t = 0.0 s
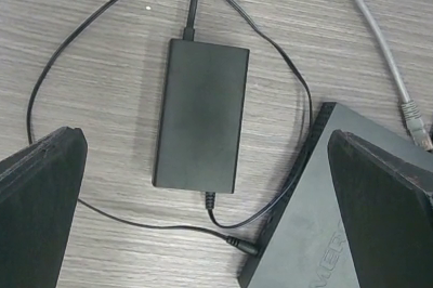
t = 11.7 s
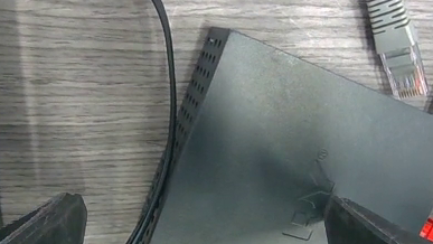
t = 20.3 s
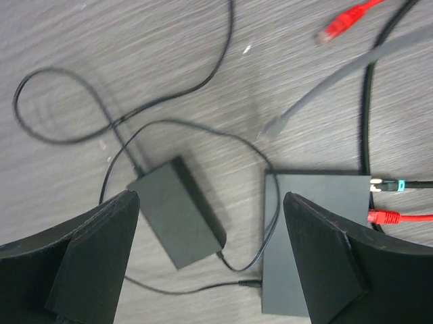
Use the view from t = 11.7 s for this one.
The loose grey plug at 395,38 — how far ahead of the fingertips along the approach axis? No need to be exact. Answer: The loose grey plug at 395,38 is 5 centimeters ahead.
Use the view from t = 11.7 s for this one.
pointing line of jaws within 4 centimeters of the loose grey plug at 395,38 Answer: Nope
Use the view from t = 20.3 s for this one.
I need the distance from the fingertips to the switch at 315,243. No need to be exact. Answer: Close to 6 centimeters.
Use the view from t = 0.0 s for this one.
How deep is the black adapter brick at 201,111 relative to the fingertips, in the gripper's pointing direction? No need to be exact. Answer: About 9 centimeters along the axis.
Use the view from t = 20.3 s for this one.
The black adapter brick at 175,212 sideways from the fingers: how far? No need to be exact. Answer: That's 4 centimeters left.
